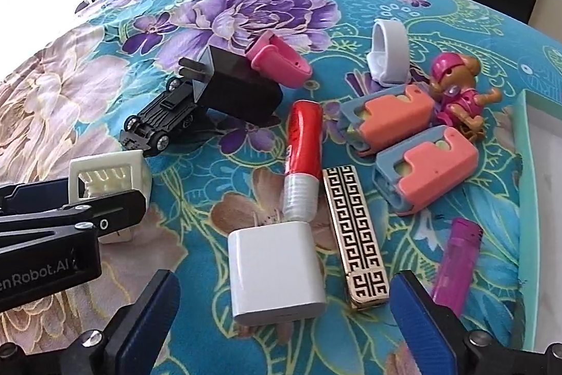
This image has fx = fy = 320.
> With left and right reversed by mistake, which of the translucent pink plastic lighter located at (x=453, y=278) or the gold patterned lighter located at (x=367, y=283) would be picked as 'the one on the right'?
the gold patterned lighter
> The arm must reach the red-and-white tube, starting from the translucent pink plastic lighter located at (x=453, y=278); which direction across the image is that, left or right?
left
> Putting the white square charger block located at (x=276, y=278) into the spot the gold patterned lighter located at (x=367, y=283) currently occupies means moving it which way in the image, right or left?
right
